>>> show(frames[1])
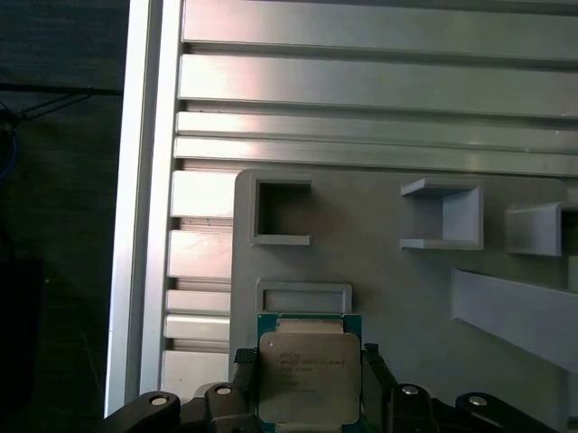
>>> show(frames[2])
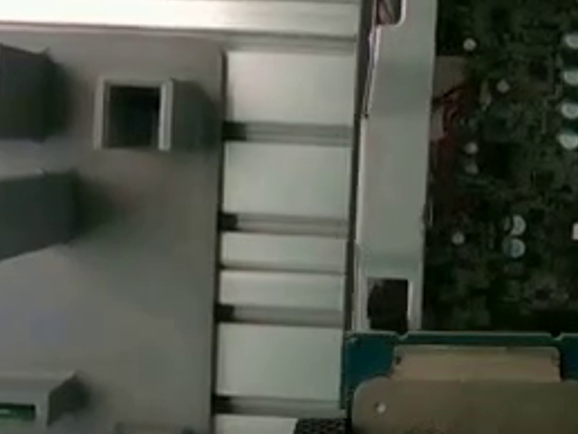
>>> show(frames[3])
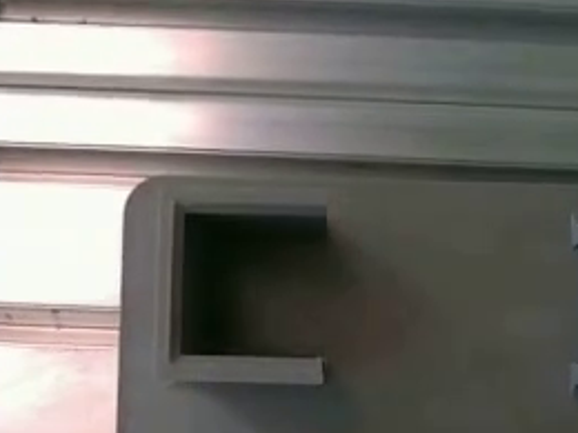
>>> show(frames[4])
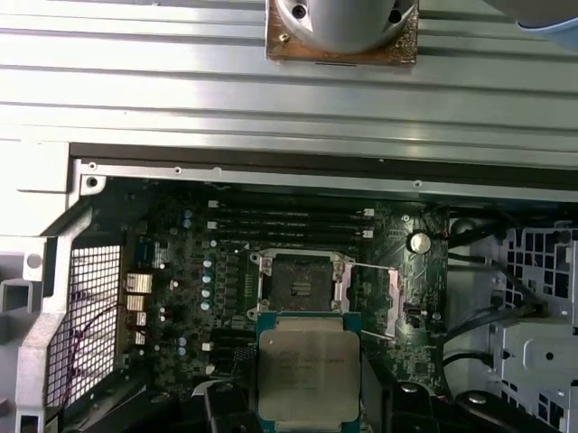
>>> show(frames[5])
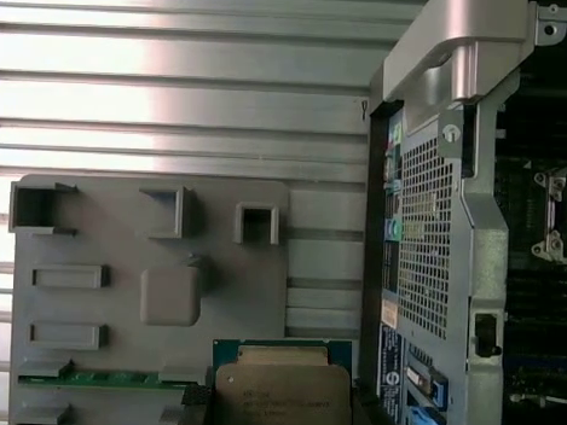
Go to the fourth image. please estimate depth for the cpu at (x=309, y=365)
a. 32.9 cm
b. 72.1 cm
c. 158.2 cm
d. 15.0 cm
d

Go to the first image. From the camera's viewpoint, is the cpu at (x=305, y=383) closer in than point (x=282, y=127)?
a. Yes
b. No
a

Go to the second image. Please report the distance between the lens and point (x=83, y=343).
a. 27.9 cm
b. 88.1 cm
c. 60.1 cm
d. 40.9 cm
d

